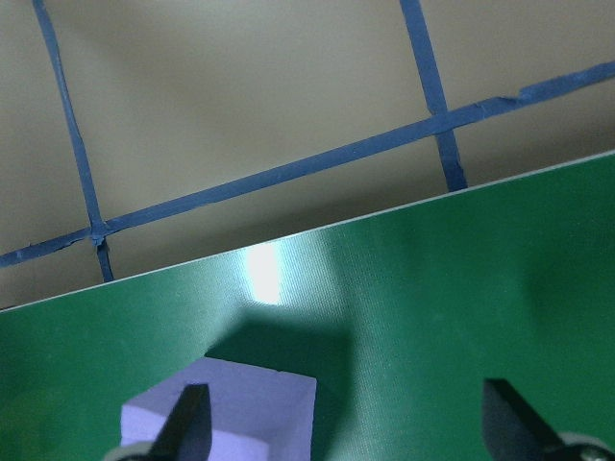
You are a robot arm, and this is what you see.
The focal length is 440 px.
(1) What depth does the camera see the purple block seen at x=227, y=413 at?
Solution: approximately 17.5 centimeters
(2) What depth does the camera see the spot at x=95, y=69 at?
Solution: approximately 31.3 centimeters
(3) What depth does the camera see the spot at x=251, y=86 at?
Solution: approximately 27.9 centimeters
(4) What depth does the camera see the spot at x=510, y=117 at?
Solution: approximately 23.7 centimeters
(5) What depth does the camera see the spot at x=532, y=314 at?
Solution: approximately 17.9 centimeters
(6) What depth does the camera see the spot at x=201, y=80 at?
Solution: approximately 28.9 centimeters
